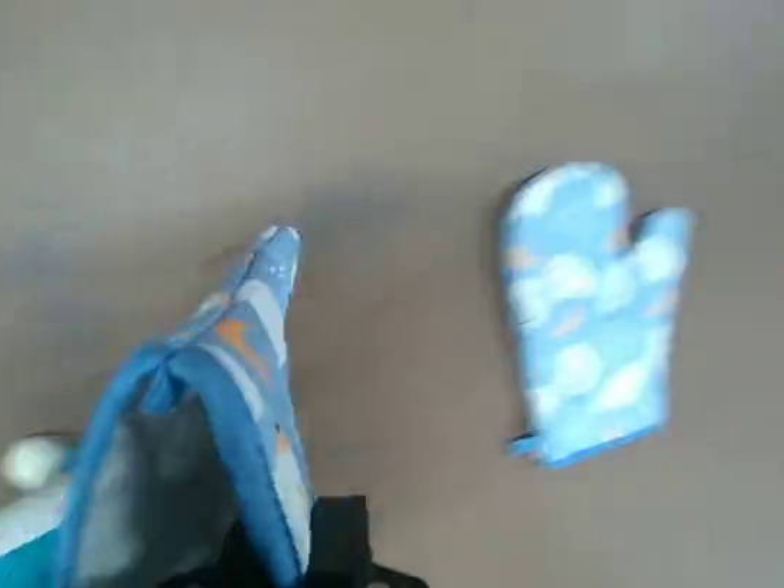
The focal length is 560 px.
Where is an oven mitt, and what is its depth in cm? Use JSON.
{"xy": [591, 294], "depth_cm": 46.8}
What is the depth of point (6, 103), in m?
0.340
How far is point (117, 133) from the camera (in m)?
0.361
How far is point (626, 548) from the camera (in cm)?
59.2
